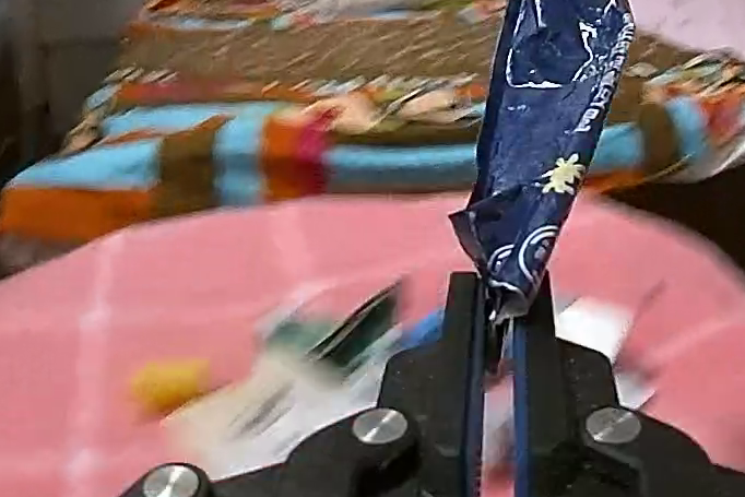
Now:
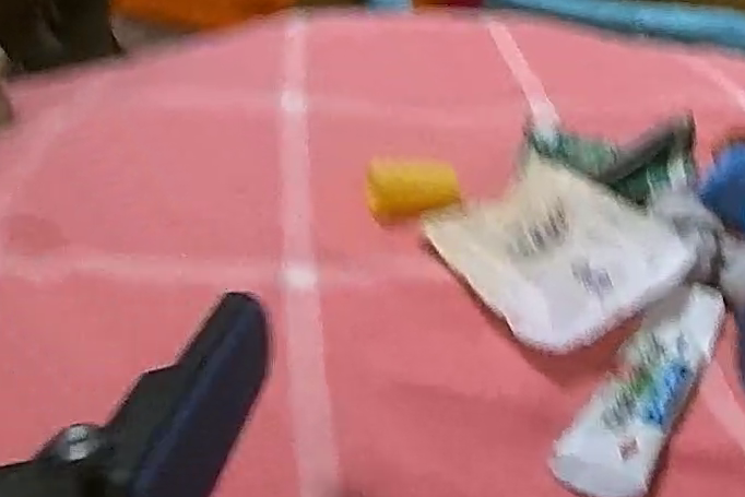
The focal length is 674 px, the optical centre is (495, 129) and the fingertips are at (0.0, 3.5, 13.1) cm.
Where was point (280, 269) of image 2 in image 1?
[69, 458]
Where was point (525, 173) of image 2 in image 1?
[258, 360]
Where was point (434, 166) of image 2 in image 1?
[190, 363]
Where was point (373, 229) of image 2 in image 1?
[140, 421]
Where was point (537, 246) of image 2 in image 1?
[247, 426]
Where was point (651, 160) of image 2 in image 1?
[359, 331]
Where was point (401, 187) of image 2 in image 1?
[155, 388]
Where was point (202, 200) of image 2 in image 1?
[19, 408]
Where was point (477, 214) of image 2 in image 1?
[212, 402]
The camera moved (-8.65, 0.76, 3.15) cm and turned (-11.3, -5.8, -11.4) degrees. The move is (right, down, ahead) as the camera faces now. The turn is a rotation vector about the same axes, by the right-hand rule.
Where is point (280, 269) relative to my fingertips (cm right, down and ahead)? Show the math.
In image 1: (69, 458)
Lens distortion: too large to triangulate
Depth by eye ≈ 18.1 cm
Right of the camera ≈ -6.1 cm
Down from the camera ≈ 4.0 cm
From the fingertips = (right, down, depth) − fingertips = (-6.1, 4.0, 18.1) − (0.0, 3.5, 13.1) = (-6.1, 0.5, 5.0) cm
Between the fingers? no
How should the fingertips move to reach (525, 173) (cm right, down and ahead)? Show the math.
In image 1: (258, 360)
Lens distortion: too large to triangulate
Depth by eye ≈ 22.5 cm
Right of the camera = (x − centre x) × depth ÷ focal length = (525 − 495) × 22.5 ÷ 674 = 1.0 cm
Down from the camera = (y − centre y) × depth ÷ focal length = (173 − 129) × 22.5 ÷ 674 = 1.5 cm
From the fingertips = (right, down, depth) − fingertips = (1.0, 1.5, 22.5) − (0.0, 3.5, 13.1) = (1.0, -2.0, 9.4) cm
Between the fingers? no
